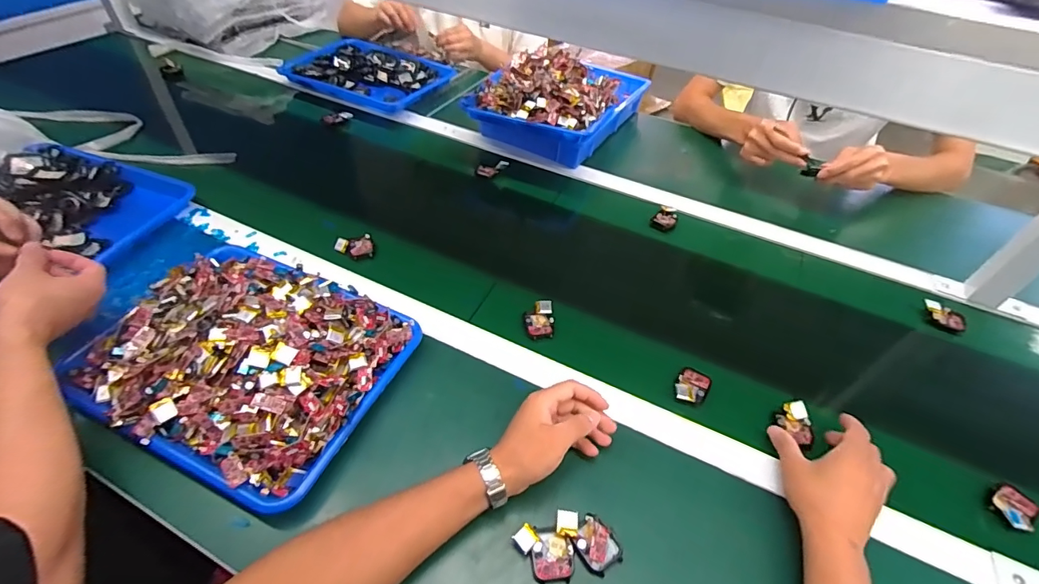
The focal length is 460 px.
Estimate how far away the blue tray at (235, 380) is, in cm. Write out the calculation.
Endpoints: (128, 308), (348, 438)
True size: about 28.8 cm
Size in pixels = sqrt((348 - 128)^2 + (438 - 308)^2) = 256 px
Distance = focal length * true size / size in pixels = 460 * 28.8 / 256 = 51.8 cm
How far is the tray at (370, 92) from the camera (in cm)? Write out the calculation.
Endpoints: (277, 69), (457, 72)
True size: about 41.5 cm
Size in pixels = sqrt((457 - 277)^2 + (72 - 69)^2) = 180 px
Distance = focal length * true size / size in pixels = 460 * 41.5 / 180 = 106.1 cm
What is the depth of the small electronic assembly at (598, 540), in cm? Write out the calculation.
Endpoints: (583, 517), (620, 560)
True size: about 5.5 cm
Size in pixels = sqrt((620 - 583)^2 + (560 - 517)^2) = 57 px
Distance = focal length * true size / size in pixels = 460 * 5.5 / 57 = 44.4 cm
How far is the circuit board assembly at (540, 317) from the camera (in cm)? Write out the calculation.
Endpoints: (539, 300), (539, 339)
True size: about 5.3 cm
Size in pixels = 339 - 300 = 39 px
Distance = focal length * true size / size in pixels = 460 * 5.3 / 39 = 62.5 cm
